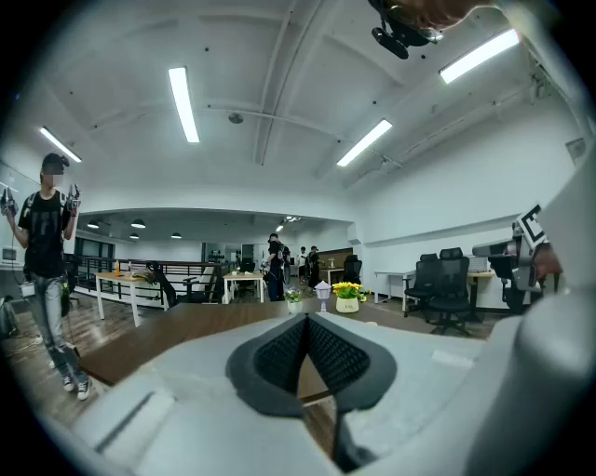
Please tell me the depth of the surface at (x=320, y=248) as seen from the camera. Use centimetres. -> ~582.0 centimetres.
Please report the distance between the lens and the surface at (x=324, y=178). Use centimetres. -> ~356.6 centimetres.
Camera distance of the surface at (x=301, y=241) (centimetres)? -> ~575.7 centimetres.
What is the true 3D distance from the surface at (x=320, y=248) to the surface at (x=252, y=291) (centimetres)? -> ~314.7 centimetres.
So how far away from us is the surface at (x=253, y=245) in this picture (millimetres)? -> ~5090 millimetres.
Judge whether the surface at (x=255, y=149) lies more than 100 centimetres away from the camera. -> Yes.
